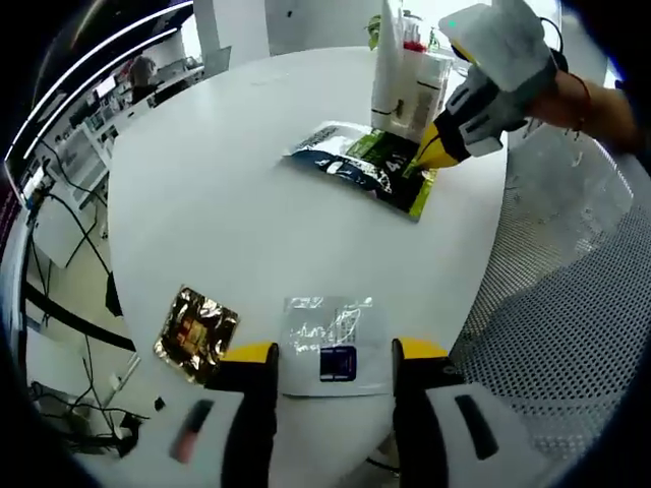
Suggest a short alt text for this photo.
Grippers handling packets on a white table
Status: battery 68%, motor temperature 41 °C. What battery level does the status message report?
68%
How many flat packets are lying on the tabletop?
There are three packets on the tabletop.
Which of the two, the spot at (360, 416) or the spot at (210, 173), is further from the camera? Use a full sentence.
Comparing how far the spot at (360, 416) and the spot at (210, 173) are from the camera, the farther is the spot at (210, 173).
At what distance from the camera does the round white counter near (234, 183) appear (inches)? No need to be exact. Use a full sentence.
The camera is separated from the round white counter near (234, 183) by 8 inches.
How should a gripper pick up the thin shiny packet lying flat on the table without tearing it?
Pinch it gently by its edges and lift slowly, without squeezing hard.
